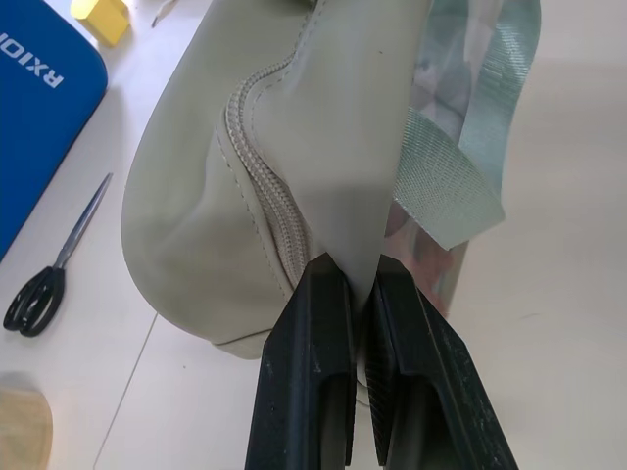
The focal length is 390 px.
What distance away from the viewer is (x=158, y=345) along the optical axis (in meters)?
0.27

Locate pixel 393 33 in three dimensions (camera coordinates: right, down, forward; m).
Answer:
(0.017, -0.043, 0.082)

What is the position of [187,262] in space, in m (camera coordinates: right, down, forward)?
(-0.032, 0.007, 0.099)

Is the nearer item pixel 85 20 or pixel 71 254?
pixel 71 254

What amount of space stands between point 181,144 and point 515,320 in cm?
16.7

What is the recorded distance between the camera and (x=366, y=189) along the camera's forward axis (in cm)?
7.3

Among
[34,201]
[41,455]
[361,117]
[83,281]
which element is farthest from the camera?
[34,201]

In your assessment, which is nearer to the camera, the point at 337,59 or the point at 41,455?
the point at 337,59

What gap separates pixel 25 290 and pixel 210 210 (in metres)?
0.36

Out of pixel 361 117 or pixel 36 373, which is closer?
pixel 361 117

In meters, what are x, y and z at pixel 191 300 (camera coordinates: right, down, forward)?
(-0.034, 0.018, 0.109)

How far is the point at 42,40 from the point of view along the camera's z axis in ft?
1.35

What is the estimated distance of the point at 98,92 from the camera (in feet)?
1.54

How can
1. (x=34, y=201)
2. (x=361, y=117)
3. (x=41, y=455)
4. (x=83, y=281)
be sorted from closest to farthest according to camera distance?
(x=361, y=117) → (x=41, y=455) → (x=83, y=281) → (x=34, y=201)

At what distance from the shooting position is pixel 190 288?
10.5cm

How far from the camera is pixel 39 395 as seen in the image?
29.9 cm

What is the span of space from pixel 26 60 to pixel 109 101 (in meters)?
0.09

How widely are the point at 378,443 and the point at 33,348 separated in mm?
366

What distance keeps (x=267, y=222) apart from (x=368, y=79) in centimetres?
3.9

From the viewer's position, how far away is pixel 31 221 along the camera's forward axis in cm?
42.1

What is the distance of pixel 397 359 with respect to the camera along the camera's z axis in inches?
2.39

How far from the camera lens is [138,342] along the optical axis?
0.931ft
